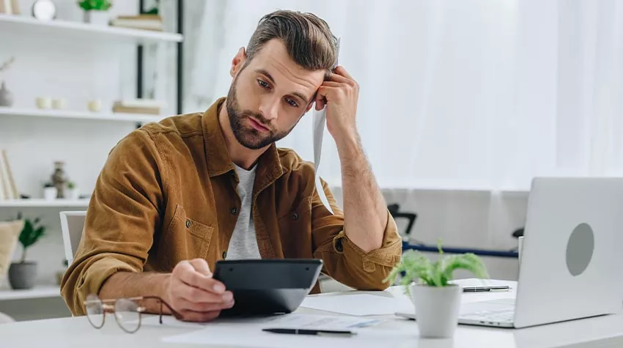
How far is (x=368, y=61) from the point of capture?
4.05 meters

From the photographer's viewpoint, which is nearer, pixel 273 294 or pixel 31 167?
pixel 273 294

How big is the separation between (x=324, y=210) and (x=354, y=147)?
0.63ft

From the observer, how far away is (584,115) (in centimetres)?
325

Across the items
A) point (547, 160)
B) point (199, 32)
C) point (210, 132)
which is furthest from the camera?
point (199, 32)

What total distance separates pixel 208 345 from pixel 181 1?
379cm

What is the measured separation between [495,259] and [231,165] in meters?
2.03

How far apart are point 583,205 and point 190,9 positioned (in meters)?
4.03

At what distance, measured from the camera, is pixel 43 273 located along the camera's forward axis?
4.05 metres

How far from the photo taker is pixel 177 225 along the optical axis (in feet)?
5.41

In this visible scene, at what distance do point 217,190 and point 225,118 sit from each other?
0.60 feet

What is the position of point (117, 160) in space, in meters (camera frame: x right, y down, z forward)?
(-0.39, -0.03, 1.61)

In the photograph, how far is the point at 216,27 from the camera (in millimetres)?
4848

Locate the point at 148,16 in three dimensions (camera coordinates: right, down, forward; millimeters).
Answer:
(-857, -828, 4199)

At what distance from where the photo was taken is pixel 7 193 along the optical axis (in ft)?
12.4

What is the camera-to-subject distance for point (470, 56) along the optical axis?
3.68 meters

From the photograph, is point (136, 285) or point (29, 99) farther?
point (29, 99)

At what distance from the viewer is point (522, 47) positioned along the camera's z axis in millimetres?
3465

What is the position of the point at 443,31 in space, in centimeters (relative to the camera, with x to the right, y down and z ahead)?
(62, -67, 377)

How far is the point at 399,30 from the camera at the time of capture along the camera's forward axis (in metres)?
3.94

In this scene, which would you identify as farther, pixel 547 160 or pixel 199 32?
pixel 199 32

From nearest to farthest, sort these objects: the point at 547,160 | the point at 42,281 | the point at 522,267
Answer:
the point at 522,267
the point at 547,160
the point at 42,281

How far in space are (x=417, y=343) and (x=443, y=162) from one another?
2.74 metres
